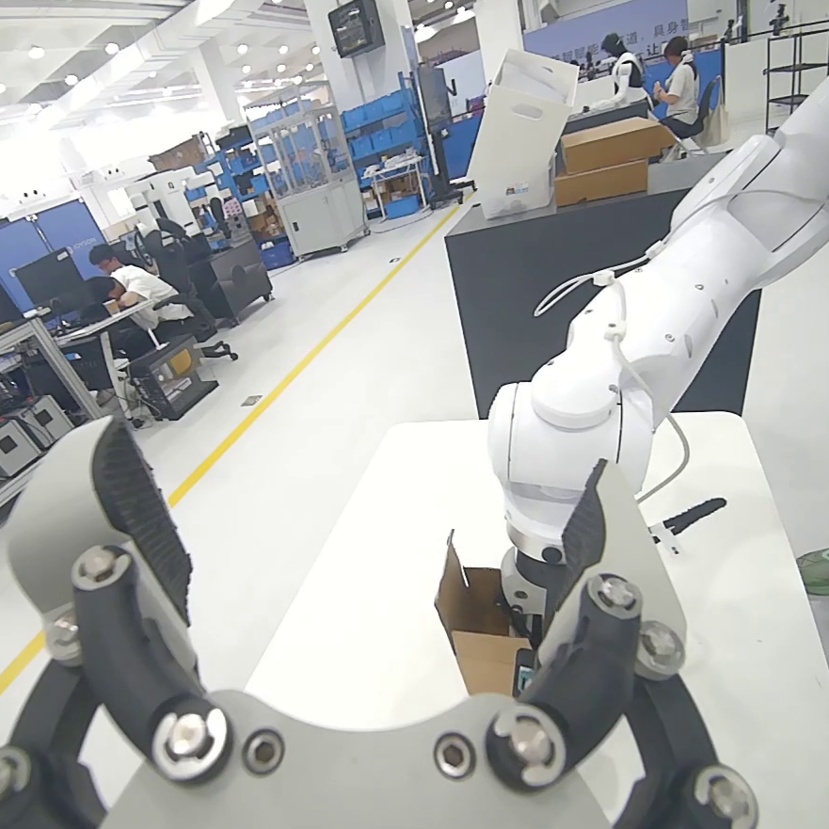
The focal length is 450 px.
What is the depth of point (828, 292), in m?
2.009
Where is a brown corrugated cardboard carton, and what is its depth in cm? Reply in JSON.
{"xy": [634, 138], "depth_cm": 100.0}
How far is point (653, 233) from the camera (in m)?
1.033
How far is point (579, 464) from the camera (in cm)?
30.2
